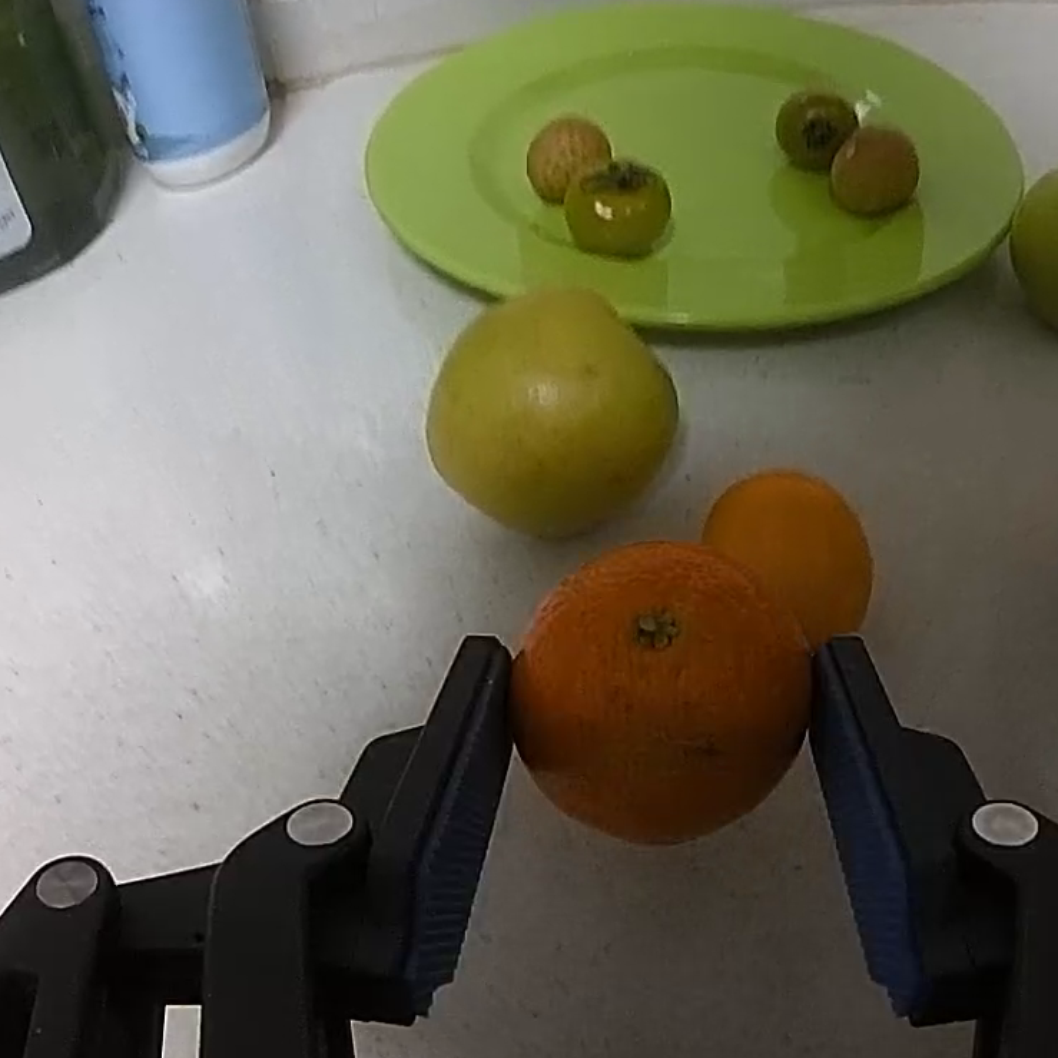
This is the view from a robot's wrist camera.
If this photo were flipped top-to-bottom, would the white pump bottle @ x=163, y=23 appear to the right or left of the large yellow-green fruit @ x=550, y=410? left
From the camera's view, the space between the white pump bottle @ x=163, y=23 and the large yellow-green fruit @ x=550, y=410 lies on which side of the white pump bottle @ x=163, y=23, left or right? right
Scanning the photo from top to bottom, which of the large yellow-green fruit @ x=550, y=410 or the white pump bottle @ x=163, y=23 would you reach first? the white pump bottle
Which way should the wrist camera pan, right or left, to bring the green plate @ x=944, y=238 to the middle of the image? right
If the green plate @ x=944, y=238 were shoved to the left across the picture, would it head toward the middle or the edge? the middle
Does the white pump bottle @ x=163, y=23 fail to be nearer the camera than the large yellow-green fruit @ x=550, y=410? yes
